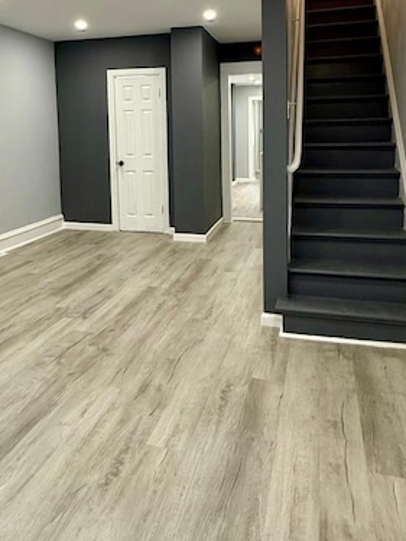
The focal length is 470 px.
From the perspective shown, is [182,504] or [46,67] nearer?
[182,504]

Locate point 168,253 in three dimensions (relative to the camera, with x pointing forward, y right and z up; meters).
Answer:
(5.38, -0.42, 0.24)

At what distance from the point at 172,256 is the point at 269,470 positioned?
3347 millimetres

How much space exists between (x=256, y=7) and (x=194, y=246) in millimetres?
2746

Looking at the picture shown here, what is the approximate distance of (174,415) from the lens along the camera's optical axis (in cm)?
246

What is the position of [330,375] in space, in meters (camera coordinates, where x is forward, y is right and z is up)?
(2.85, 0.68, -0.52)

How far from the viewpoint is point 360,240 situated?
347 cm

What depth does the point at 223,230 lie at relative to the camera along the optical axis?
255 inches

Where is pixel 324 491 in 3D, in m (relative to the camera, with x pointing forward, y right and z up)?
(2.03, 0.44, -0.78)

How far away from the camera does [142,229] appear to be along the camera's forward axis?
20.7 ft

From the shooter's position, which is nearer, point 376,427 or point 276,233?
point 376,427

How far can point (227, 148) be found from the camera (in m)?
6.52

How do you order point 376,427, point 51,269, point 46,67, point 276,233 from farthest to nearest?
point 46,67
point 51,269
point 276,233
point 376,427

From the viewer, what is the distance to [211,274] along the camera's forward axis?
15.4ft

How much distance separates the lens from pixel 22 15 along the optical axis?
14.3 ft

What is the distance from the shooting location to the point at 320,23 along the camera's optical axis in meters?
4.79

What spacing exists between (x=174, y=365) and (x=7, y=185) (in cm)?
352

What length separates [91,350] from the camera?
3.09 metres

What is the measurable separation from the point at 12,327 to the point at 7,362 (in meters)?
0.55

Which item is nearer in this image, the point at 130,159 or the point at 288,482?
the point at 288,482

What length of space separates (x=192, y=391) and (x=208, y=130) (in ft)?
12.6

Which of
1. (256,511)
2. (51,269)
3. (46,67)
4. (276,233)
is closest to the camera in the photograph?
(256,511)

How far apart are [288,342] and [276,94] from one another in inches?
63.6
